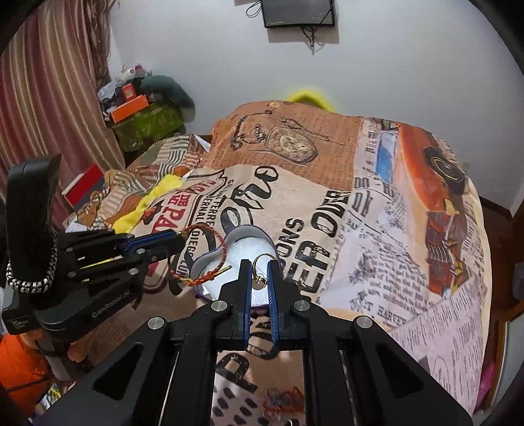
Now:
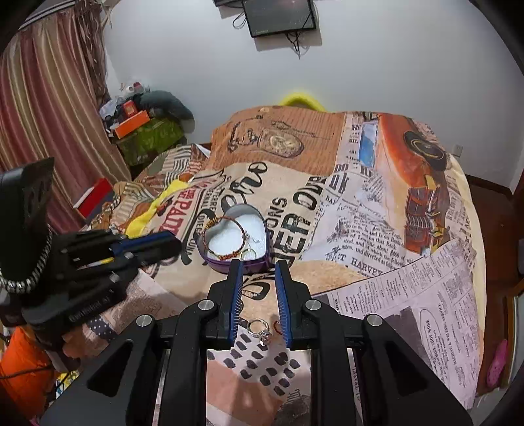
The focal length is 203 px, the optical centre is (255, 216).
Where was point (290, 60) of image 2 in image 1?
[304, 56]
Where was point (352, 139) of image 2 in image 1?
[369, 148]
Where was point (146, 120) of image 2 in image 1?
[145, 105]
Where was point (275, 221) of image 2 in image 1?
[288, 249]
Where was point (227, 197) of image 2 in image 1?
[228, 210]
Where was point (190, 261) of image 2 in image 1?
[180, 290]
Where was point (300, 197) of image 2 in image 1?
[320, 219]
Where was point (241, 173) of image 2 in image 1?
[246, 178]
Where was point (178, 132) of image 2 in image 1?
[177, 120]
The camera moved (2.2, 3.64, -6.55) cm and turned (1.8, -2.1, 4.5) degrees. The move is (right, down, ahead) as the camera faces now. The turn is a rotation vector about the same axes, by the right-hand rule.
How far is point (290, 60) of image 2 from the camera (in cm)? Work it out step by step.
Match in image 1: (304, 56)
Lens distortion: too large to triangulate
Depth by eye ~ 96.8 cm
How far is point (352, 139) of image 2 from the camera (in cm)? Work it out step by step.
Match in image 1: (369, 148)
Lens distortion: too large to triangulate
Depth by eye ~ 54.0 cm
